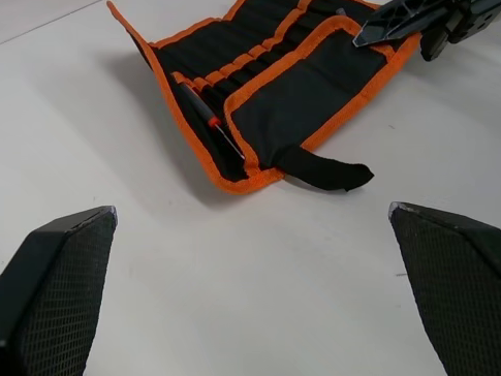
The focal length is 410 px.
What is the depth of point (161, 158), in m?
0.256
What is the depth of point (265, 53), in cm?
31.4
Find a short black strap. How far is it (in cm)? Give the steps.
Position in the image: (325, 174)
Edge pixels: (274, 158), (366, 183)
Size in the image = √((366 - 274)² + (183 - 158)²) = 95 px
Real size ≈ 5.7 cm
Distance = focal length · real size / size in the image = 410 · 5.7 / 95 = 24.6 cm
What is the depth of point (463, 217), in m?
0.083
